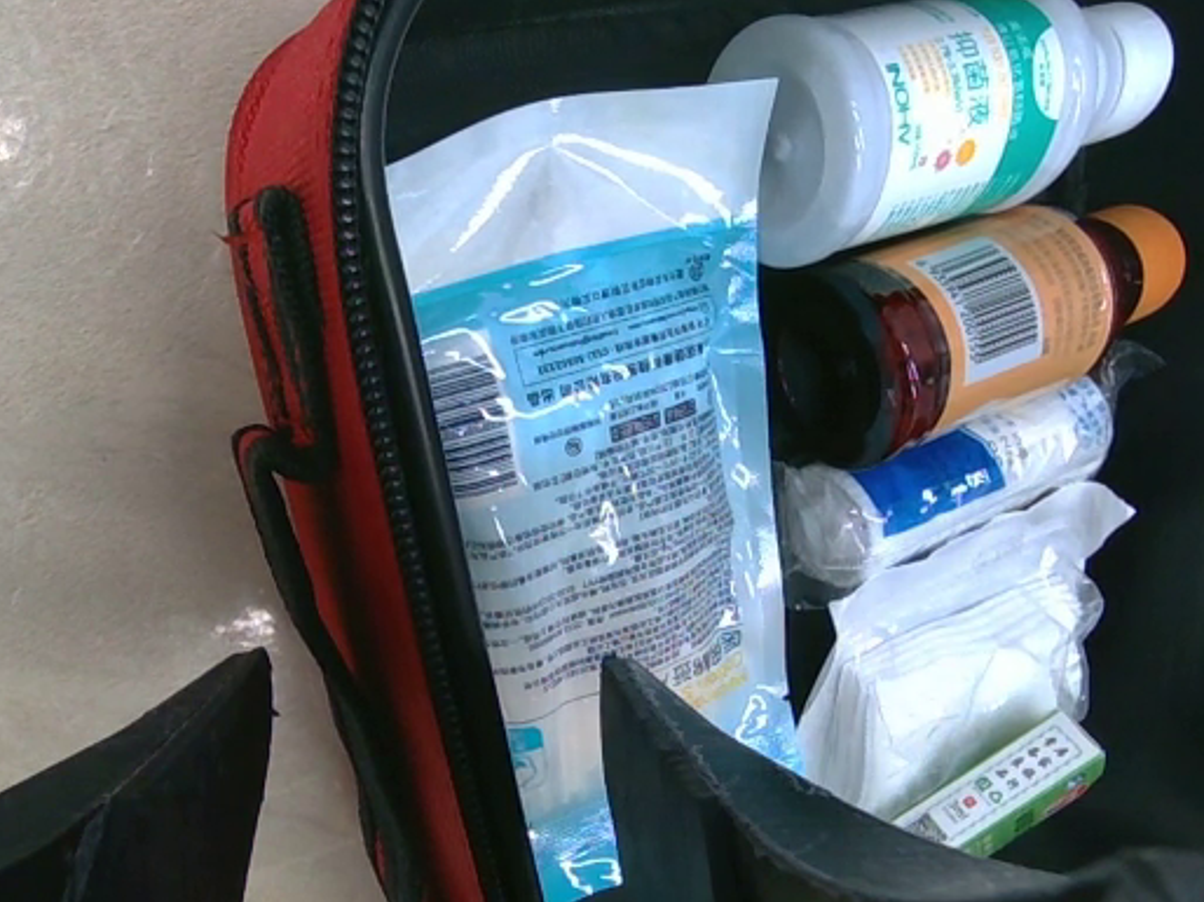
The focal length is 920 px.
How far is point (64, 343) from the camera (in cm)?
16.6
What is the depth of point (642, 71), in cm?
18.6
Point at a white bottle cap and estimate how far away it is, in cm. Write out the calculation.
Pixel: (1132, 33)
Endpoints: (1128, 3), (1130, 129)
Span in pixels = √((1130 - 1128)² + (129 - 3)²) = 126 px
True span ≈ 2.5 cm
Distance from the camera = focal length · true span / span in pixels = 920 · 2.5 / 126 = 18.3 cm
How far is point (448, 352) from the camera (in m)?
0.17
